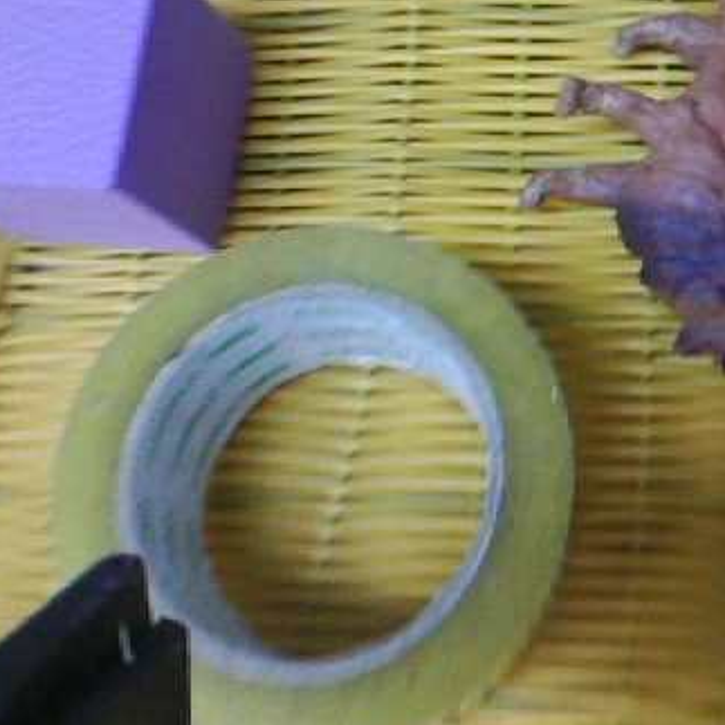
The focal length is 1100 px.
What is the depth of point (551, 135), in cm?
30.7
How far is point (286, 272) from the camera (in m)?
0.252
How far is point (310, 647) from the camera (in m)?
0.273
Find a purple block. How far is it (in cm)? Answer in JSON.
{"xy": [70, 102], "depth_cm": 25.6}
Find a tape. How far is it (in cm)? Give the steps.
Position in the image: (290, 304)
Edge pixels: (167, 287), (488, 685)
Size in the image = √((488 - 167)² + (685 - 287)²) = 511 px
Physical size ≈ 11.3 cm
Depth = focal length × physical size / size in the image = 1100 × 11.3 / 511 = 24.3 cm
